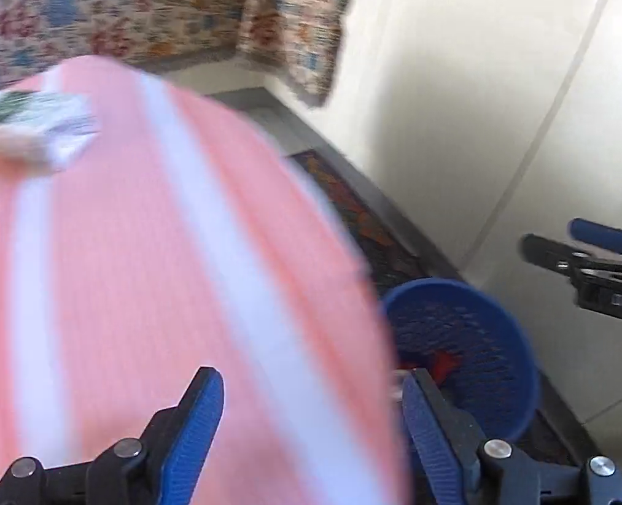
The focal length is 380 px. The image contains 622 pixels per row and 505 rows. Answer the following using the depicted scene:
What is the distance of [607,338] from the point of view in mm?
459

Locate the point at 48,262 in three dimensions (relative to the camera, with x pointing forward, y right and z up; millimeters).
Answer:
(167, -141, -4)

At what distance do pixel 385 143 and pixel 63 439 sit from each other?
78.8 centimetres

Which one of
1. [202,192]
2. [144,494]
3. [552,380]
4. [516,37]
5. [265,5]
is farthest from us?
[265,5]

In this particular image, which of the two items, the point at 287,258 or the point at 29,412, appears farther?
the point at 287,258

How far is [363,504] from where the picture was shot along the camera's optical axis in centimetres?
12.0

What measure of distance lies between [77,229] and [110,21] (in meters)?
0.833

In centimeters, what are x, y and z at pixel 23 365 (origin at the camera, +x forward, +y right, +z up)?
(12.8, -13.0, -4.9)

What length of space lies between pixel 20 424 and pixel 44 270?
0.274 ft

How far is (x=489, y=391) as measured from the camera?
497 mm

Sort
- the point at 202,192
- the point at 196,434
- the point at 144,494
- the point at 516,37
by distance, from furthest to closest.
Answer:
the point at 516,37 > the point at 202,192 > the point at 196,434 > the point at 144,494

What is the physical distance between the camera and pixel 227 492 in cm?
11.5

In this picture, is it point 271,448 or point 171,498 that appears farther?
point 271,448

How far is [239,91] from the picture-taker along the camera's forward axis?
3.571 ft

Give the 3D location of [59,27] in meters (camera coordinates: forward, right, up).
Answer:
(0.625, -0.589, 0.541)

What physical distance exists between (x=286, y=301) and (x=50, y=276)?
0.125 m

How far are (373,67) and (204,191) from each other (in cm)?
65.8

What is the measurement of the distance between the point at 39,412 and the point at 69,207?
0.413 ft

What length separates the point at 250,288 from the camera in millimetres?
176

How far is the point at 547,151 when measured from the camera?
1.568ft

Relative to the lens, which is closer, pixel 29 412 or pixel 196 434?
pixel 196 434

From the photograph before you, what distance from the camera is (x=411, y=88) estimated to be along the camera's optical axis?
66.6 cm

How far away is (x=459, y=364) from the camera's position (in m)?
0.563
